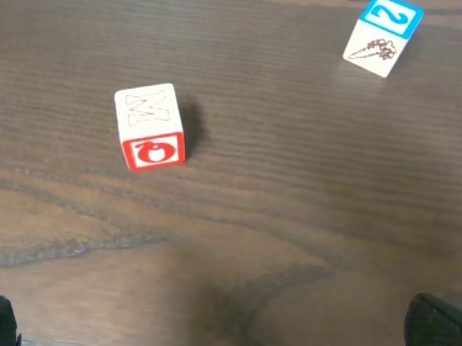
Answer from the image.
the block at column 389, row 20 width, estimated - 29 mm
camera depth of the block at column 389, row 20 - 222 mm
